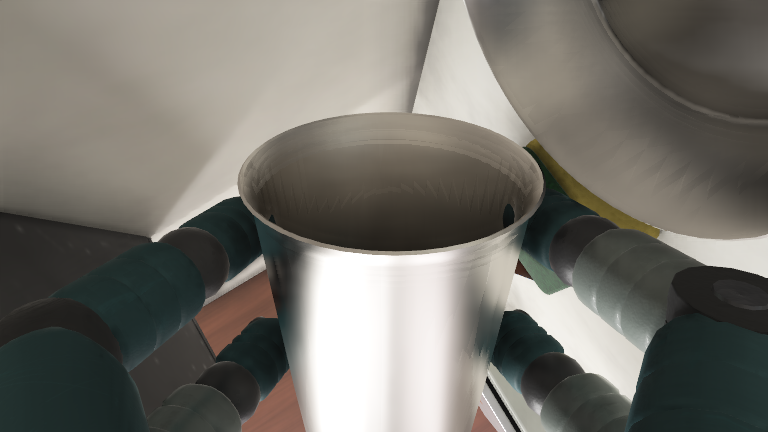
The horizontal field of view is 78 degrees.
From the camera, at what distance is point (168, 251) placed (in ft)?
0.291

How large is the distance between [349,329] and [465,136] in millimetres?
62

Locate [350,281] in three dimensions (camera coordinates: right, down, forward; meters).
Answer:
(-0.006, 0.012, 0.084)

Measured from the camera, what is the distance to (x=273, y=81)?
0.278 metres

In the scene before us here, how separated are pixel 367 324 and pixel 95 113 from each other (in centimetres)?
19.0

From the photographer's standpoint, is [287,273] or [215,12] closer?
[287,273]

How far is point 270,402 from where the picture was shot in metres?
0.935

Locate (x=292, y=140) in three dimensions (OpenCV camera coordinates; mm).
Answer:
(-23, -19, 121)

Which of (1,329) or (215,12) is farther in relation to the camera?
(215,12)

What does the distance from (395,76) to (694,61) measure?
269 millimetres

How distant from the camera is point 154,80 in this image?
21.6 centimetres

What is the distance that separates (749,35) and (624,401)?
95 mm

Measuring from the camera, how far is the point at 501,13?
6.26 inches

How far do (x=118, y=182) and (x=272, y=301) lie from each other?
70.5 centimetres

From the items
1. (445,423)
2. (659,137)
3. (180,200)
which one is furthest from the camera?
(180,200)

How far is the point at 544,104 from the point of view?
0.536 ft

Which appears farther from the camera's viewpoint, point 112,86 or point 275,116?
point 275,116

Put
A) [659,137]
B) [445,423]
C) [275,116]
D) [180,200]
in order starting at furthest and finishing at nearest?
[180,200], [275,116], [659,137], [445,423]

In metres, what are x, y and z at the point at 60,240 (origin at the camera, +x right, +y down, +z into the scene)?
(-0.191, 0.014, 0.279)

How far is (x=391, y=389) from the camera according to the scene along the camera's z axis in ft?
0.330

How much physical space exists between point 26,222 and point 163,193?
9.0 cm

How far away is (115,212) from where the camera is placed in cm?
32.2

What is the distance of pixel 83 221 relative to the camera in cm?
30.7
